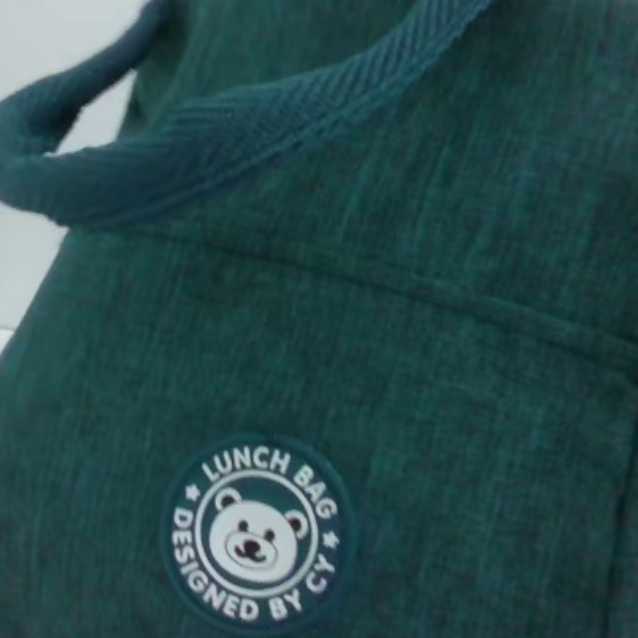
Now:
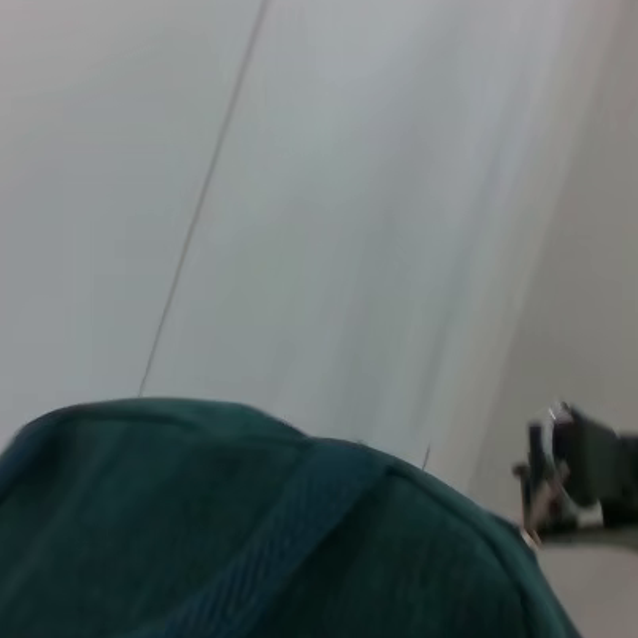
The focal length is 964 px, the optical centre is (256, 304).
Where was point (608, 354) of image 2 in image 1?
out of view
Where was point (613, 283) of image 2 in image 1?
out of view
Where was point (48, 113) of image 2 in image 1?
out of view
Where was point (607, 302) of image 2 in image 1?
out of view
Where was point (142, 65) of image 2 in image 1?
out of view
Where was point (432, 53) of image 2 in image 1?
out of view
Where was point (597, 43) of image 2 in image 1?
out of view
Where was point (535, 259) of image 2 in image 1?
out of view
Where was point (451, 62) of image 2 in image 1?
out of view
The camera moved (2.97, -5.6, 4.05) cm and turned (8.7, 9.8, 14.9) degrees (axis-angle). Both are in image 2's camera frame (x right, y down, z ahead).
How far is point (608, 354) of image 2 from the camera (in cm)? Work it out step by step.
Same point in image 1: out of view, so can't triangulate
Depth ≈ 153.9 cm
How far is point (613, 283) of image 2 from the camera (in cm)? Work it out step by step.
Same point in image 1: out of view, so can't triangulate
Depth ≈ 154.6 cm
